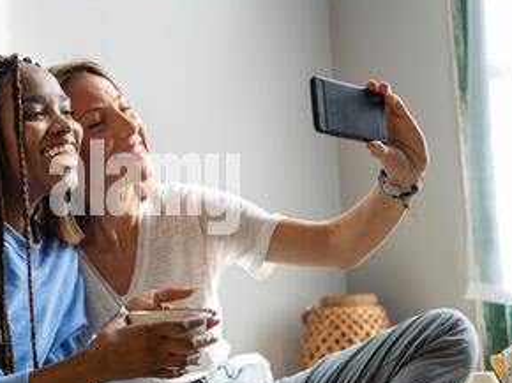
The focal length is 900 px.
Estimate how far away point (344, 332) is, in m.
2.65
